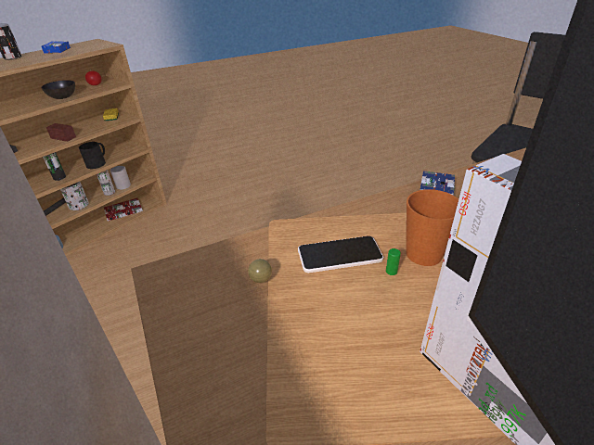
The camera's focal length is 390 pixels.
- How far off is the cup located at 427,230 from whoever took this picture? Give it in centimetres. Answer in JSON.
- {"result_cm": 62.3}
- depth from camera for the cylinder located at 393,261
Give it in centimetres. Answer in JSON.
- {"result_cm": 64.3}
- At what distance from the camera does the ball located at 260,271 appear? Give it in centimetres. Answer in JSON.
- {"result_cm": 63.2}
